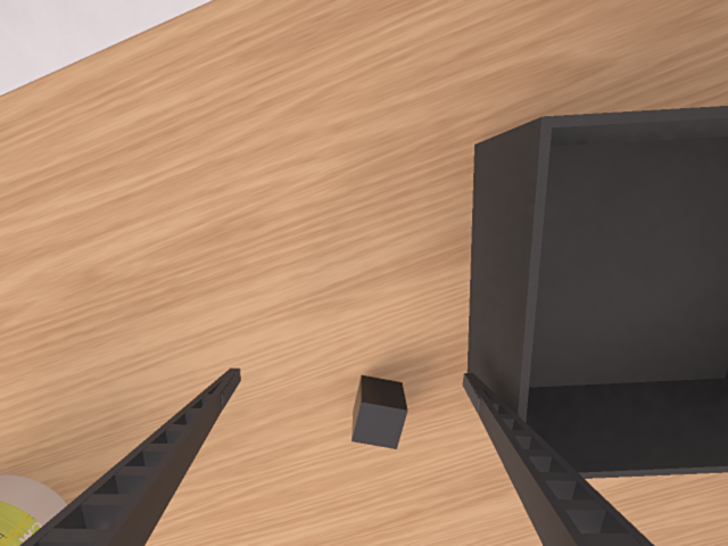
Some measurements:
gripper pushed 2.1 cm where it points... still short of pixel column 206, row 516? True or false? true
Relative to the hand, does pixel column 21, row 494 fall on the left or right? left
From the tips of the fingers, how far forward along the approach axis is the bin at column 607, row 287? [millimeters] 25 mm
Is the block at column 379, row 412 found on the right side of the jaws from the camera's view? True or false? true
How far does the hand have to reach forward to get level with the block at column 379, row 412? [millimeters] 6 mm
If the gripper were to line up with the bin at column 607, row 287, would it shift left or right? right
